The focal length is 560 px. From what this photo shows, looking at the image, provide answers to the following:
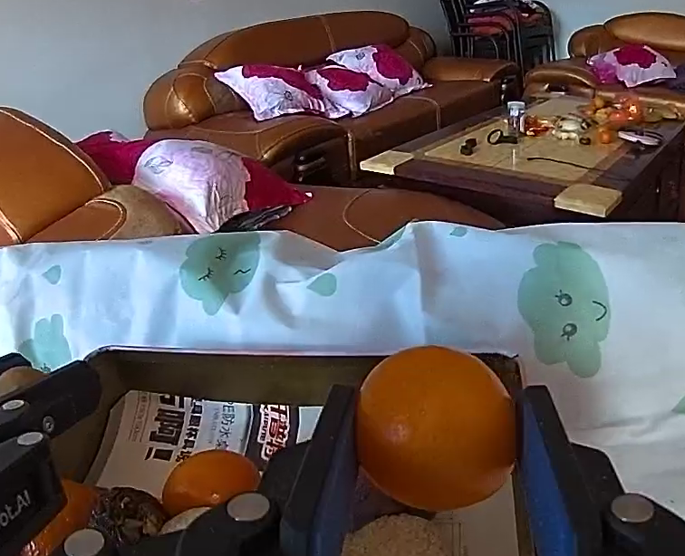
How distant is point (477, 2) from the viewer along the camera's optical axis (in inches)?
144.21

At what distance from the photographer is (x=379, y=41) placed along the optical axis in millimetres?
3253

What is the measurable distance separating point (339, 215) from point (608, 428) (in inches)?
49.69

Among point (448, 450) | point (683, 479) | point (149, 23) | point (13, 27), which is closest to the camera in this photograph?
point (448, 450)

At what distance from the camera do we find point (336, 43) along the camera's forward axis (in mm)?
3025

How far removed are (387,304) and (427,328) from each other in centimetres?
2.2

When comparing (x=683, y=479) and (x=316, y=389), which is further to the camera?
(x=316, y=389)

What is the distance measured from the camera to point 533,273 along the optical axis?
0.251 metres

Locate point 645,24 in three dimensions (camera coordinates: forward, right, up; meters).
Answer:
(3.101, 2.015, 1.745)

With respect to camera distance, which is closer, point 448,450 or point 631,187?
point 448,450

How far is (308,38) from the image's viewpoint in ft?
9.545

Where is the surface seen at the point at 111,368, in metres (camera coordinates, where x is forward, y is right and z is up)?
(0.257, -0.115, -0.044)

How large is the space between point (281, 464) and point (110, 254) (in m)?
0.248

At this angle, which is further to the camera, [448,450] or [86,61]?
[86,61]

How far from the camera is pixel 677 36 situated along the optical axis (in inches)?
116.11

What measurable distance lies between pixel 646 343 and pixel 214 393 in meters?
0.205

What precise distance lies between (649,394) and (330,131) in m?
2.118

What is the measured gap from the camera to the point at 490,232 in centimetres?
27.1

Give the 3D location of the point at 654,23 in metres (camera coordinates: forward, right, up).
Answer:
(3.069, 2.074, 1.757)

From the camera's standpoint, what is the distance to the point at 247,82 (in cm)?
236.9

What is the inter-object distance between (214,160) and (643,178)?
4.047 feet

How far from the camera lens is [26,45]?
6.600ft

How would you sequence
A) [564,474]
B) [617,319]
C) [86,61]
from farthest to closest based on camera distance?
[86,61], [617,319], [564,474]
